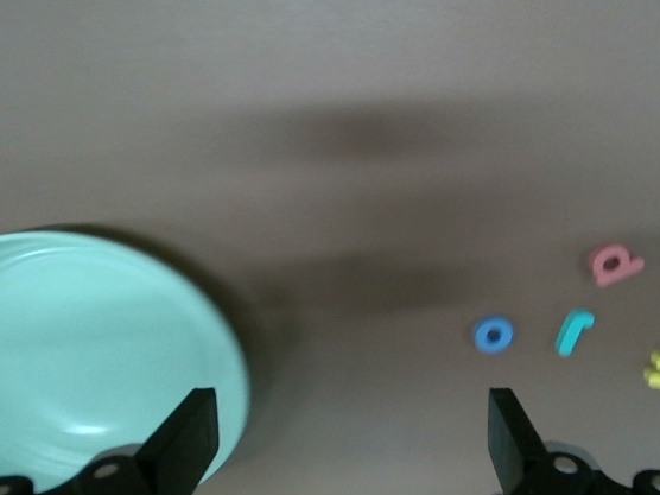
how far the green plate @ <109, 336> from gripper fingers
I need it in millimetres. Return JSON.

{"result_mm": 197}

